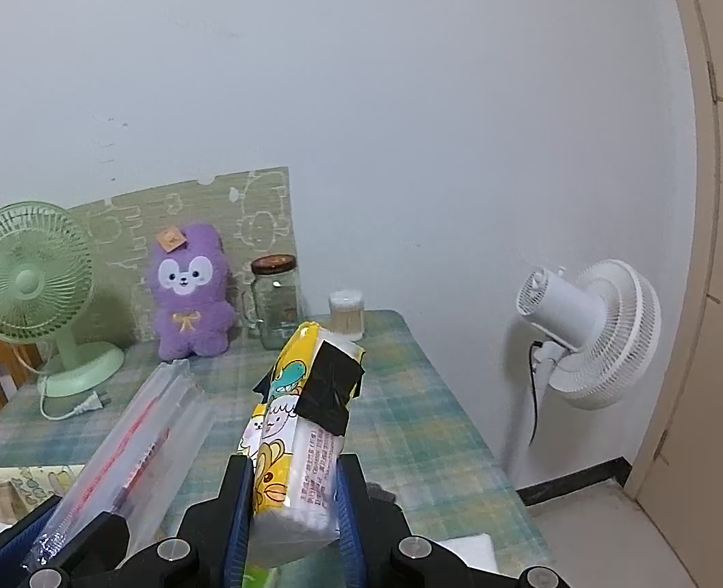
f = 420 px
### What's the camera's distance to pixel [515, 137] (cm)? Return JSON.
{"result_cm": 76.1}

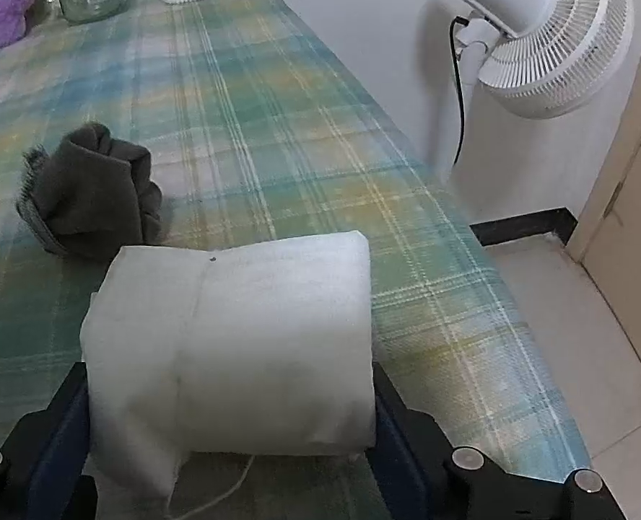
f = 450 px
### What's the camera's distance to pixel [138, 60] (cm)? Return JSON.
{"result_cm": 30.5}

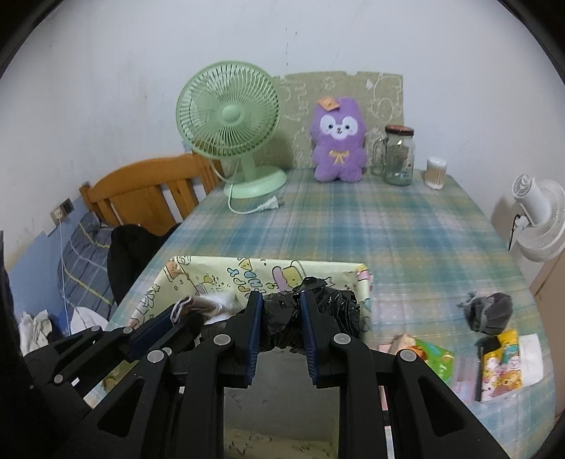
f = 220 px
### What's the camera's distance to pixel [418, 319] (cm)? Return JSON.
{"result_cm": 21.1}

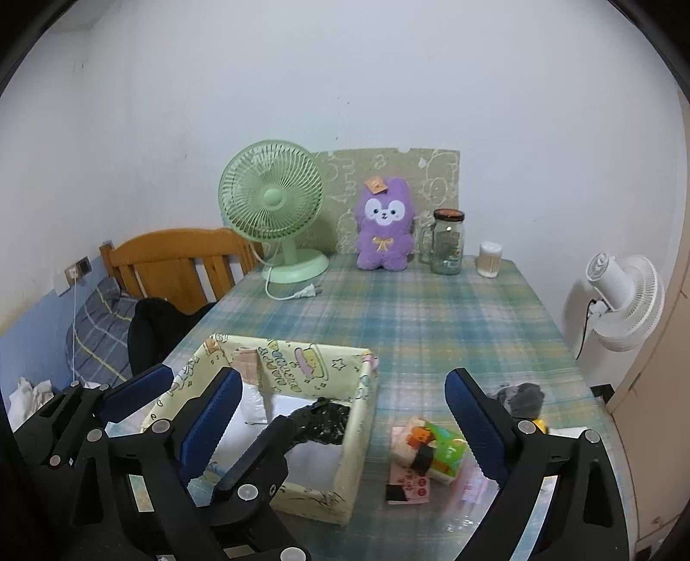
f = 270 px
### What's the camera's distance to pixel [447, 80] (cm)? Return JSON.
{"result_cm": 43.7}

